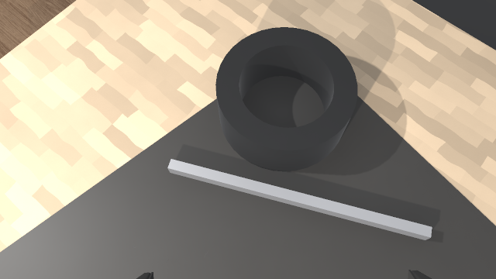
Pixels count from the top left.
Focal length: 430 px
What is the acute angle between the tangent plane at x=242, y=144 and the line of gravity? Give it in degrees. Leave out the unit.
0
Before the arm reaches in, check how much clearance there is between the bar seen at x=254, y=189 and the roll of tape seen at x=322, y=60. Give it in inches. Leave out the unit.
0.6
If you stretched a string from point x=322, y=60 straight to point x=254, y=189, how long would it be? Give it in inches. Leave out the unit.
4.7
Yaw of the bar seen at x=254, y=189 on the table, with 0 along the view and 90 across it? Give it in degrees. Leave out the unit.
74
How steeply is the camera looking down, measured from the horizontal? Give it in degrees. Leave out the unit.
67
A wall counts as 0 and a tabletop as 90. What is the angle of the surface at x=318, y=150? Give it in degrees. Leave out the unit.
0
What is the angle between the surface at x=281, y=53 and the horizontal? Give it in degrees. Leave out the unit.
90
